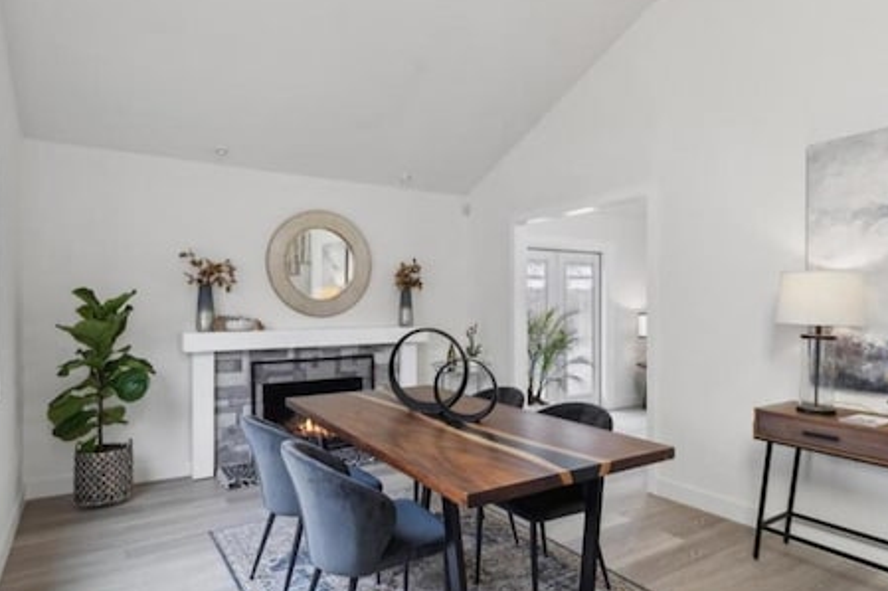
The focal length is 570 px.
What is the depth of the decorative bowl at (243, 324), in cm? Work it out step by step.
Opposite edges: (217, 323), (263, 323)
Actual size ≈ 34.8 cm
Size in the image = 263 - 217 = 46 px
Depth = focal length · actual size / size in the image = 570 · 34.8 / 46 = 431.2 cm
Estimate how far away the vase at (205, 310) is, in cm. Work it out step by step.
Opposite edges: (207, 283), (204, 332)
Actual size ≈ 35.8 cm
Size in the image = √((207 - 204)² + (332 - 283)²) = 49 px
Depth = focal length · actual size / size in the image = 570 · 35.8 / 49 = 416.4 cm
